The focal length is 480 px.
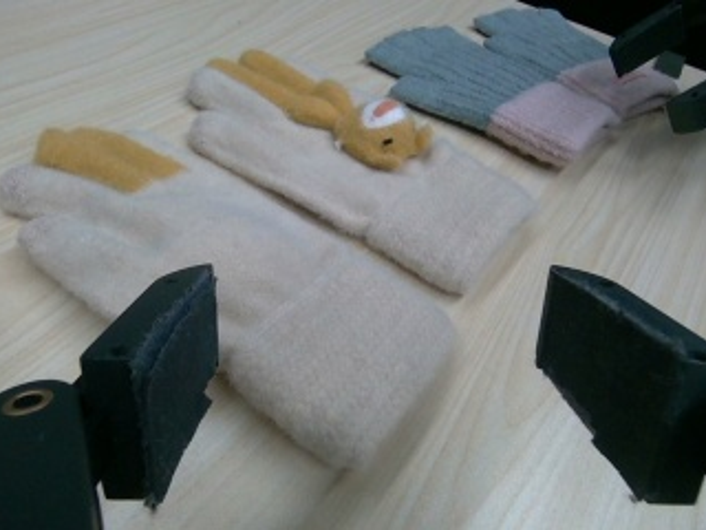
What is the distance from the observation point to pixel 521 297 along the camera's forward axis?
0.21m

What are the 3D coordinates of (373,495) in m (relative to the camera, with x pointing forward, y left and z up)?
(0.145, -0.006, -0.070)

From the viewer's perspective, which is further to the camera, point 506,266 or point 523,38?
point 523,38

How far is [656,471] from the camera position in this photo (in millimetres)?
73

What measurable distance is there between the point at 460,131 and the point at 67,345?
23.2cm

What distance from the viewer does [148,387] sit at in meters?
0.07

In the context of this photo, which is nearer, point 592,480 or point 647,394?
point 647,394

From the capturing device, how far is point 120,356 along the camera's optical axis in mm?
64

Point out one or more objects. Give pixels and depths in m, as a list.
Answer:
- mustard-fingered glove [232, 292]: 0.166 m

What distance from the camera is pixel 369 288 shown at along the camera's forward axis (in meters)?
0.18

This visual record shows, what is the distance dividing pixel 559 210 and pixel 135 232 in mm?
204

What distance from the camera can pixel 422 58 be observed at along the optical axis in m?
0.32

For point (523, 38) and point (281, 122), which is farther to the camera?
point (523, 38)

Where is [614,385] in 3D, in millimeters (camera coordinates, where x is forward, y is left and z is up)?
(82, -44, -20)

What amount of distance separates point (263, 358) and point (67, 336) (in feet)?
0.25

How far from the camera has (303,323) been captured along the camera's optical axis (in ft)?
0.52

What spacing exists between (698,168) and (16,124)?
38.7 cm

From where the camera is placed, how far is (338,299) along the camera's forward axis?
0.17m
